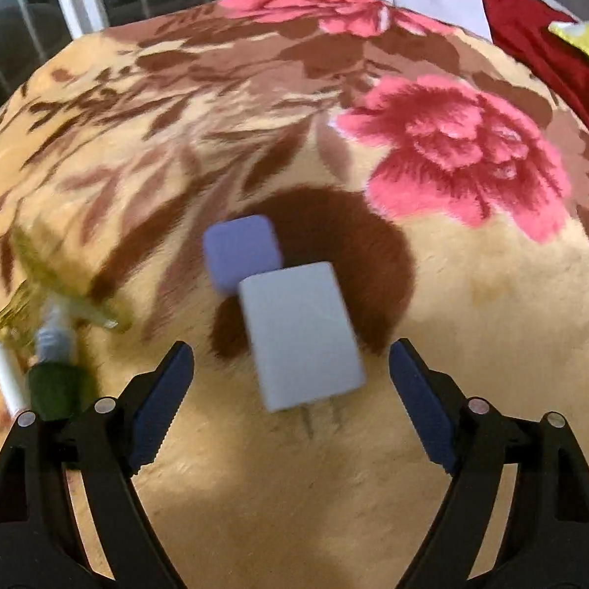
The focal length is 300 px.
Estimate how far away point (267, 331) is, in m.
0.109
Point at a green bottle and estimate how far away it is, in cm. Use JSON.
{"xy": [55, 380], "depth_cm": 9.3}
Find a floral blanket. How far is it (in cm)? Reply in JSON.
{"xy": [463, 323], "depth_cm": 12.6}
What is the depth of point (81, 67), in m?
0.241
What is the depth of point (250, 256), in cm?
12.5
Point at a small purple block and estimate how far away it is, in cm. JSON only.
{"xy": [242, 247], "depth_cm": 12.6}
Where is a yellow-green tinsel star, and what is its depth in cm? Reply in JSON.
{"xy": [55, 287], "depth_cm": 11.0}
